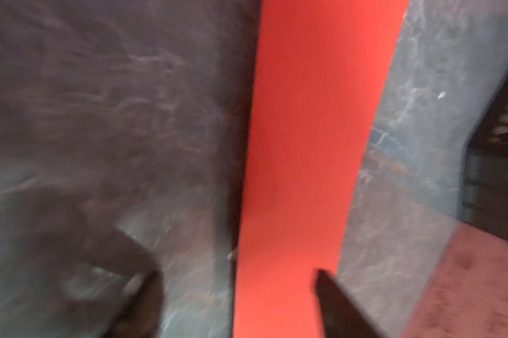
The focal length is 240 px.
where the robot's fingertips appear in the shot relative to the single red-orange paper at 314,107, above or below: below
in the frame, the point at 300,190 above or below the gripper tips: above
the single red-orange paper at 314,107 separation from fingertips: 3 inches
